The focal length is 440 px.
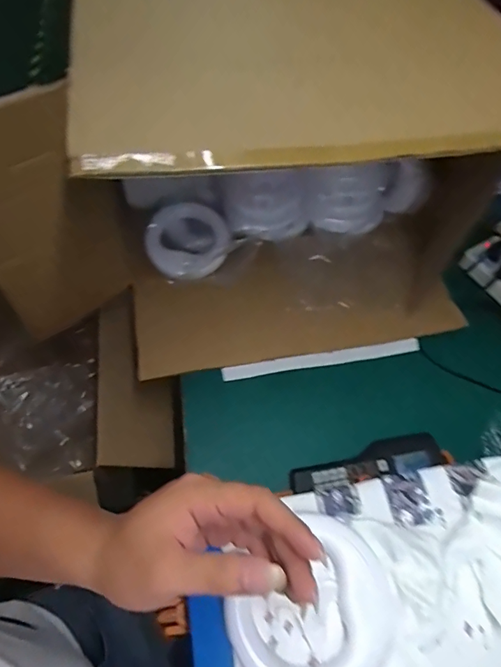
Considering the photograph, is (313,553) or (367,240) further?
(367,240)

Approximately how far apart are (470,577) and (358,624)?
11.1cm

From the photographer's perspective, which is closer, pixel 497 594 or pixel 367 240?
pixel 497 594

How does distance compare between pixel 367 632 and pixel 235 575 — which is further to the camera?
pixel 367 632

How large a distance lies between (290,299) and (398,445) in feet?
0.871

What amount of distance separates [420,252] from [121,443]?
23.62 inches

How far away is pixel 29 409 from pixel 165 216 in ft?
1.815

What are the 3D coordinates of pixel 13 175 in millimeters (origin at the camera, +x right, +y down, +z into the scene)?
(-244, -162, 452)

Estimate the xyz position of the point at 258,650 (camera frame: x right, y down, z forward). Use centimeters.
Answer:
(0.6, 24.5, 34.2)

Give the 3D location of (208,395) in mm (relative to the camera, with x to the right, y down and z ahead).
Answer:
(-63, 93, 661)

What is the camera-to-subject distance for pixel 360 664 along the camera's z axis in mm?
333

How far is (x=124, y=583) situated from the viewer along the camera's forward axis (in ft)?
0.868

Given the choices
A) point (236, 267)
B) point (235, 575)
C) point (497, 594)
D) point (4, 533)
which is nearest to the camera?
point (235, 575)

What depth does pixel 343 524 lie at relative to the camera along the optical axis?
1.289 feet

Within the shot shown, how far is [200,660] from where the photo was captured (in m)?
0.364

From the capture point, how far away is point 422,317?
70.8cm

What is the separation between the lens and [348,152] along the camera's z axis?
39.5 cm

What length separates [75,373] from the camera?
1034 mm

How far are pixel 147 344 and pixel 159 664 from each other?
15.99 inches

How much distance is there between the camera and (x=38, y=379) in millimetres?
1005

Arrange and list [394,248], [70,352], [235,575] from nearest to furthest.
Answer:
1. [235,575]
2. [394,248]
3. [70,352]

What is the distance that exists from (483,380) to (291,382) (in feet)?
1.020

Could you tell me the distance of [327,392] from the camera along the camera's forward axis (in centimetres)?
74.0
